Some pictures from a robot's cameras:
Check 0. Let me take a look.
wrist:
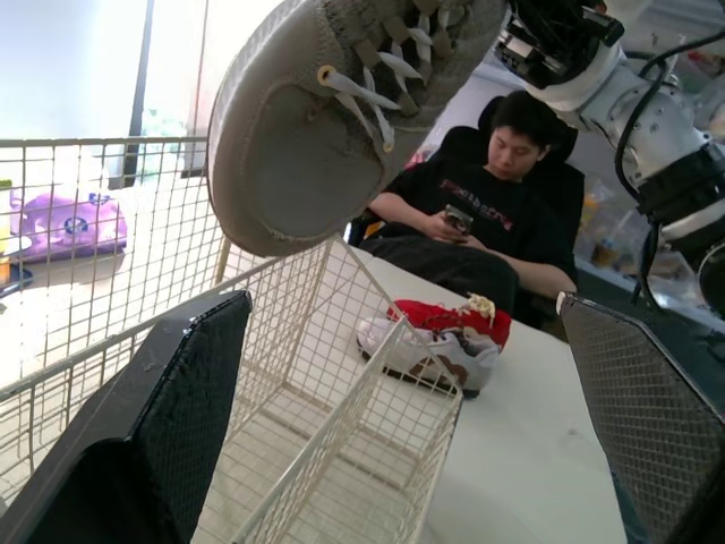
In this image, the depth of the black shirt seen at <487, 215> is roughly 1240 millimeters.
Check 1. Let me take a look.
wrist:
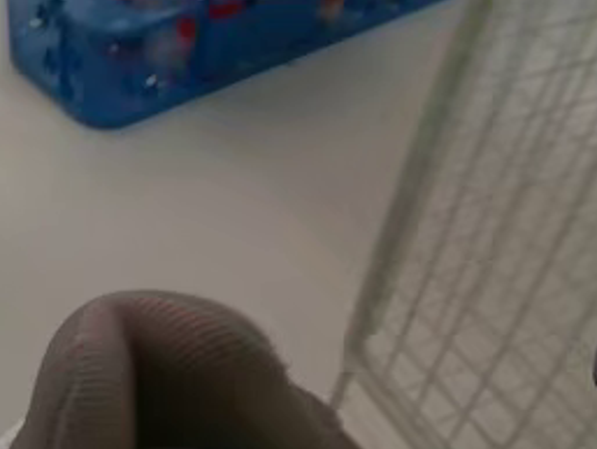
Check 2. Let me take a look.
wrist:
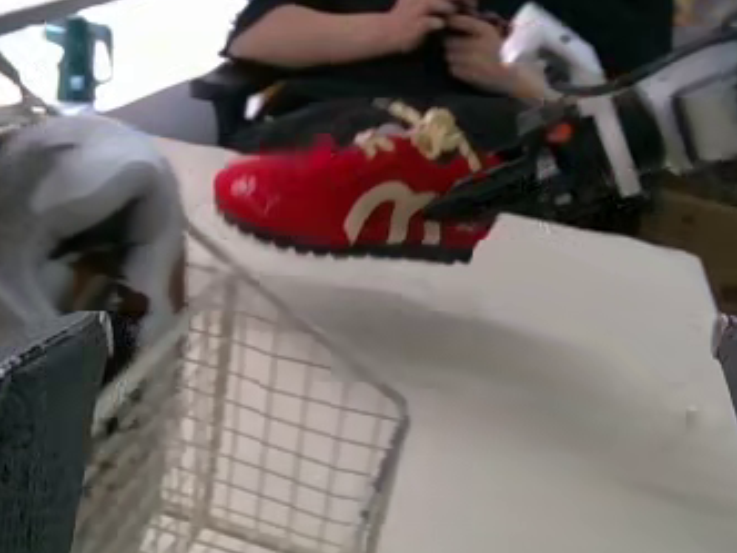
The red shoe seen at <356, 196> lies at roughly 495 millimeters from the camera.
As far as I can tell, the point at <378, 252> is 511 millimeters from the camera.
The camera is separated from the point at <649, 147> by 470 millimeters.
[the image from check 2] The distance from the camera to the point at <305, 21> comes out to 1218 millimeters.
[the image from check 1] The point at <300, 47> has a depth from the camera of 439 millimeters.
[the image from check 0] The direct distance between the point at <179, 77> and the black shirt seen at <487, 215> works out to 851 millimeters.
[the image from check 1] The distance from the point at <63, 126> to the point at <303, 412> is 230 millimeters.
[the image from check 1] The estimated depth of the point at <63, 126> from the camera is 359 millimeters.
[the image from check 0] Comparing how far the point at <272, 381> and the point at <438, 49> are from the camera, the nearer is the point at <438, 49>.
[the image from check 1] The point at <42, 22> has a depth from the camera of 371 millimeters.
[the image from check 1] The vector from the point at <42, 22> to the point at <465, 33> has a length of 230 millimeters.
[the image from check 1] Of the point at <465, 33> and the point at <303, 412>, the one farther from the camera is the point at <465, 33>.
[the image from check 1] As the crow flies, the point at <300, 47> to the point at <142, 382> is 303 millimeters.
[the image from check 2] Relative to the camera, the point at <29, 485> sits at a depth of 78 millimeters.
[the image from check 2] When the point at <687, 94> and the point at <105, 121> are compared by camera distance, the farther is the point at <687, 94>.
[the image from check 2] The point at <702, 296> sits 656 millimeters from the camera.
